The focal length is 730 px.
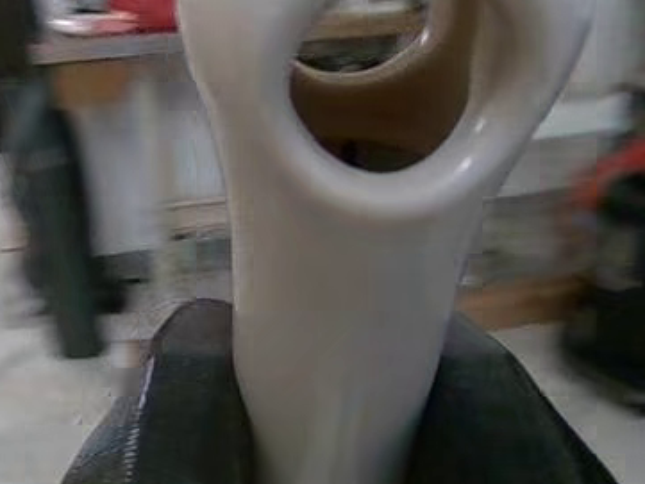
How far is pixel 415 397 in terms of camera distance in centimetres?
7.3

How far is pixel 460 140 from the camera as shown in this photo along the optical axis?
0.062m

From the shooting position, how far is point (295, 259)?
2.42 inches

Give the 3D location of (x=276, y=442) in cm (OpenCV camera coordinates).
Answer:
(-0.5, 2.1, 7.4)

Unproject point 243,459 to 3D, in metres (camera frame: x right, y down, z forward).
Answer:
(-0.008, 0.021, 0.069)

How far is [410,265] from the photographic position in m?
0.062

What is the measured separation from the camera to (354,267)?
61 millimetres

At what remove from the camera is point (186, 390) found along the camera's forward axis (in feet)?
0.230

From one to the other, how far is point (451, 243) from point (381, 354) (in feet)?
0.039

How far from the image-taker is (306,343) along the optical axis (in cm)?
6.6

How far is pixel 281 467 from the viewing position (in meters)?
0.076

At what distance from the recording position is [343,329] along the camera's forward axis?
0.064 meters

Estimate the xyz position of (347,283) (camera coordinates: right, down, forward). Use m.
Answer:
(0.002, 0.004, 0.062)
